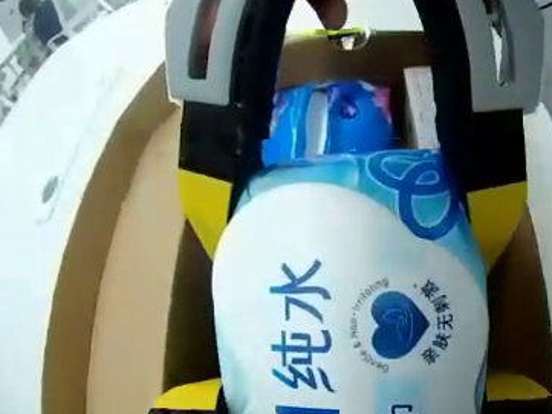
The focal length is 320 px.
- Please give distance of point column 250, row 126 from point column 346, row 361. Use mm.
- ~70 mm
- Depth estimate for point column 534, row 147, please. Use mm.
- ~208 mm
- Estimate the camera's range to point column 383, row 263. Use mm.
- ~77 mm
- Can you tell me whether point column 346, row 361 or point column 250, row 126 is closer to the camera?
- point column 346, row 361
